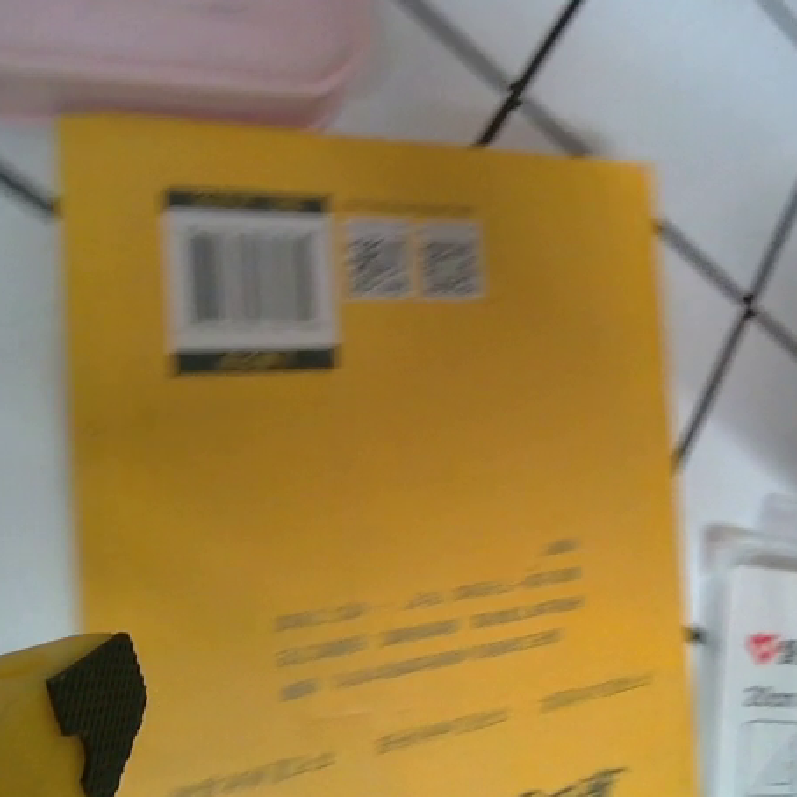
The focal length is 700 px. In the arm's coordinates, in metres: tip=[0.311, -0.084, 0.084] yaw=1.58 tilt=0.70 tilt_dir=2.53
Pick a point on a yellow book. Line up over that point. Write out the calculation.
Yellow book: pixel (373, 469)
Spot straight below the gripper: (347, 599)
Gap right in the image ≈ 0.005 m
Gap up in the image ≈ 0.028 m
Image right, in the arm's axes = (cos(yaw), sin(yaw)) = (cos(1.58), sin(1.58)) = (-0.009, 1.000)
Image up, in the arm's axes = (-sin(yaw), cos(yaw)) = (-1.000, -0.009)
Move = gap right × image right + gap up × image up = 0.005 × (-0.009, 1.000) + 0.028 × (-1.000, -0.009) = (-0.028, 0.005) m
Goal = tip + move = (0.311, -0.084) + (-0.028, 0.005) = (0.283, -0.079) m
Length of the move = √((-0.028)² + 0.005²) = 0.028 m
Lined up already (within 0.02 m)? 0.028 ≥ 0.02, so no
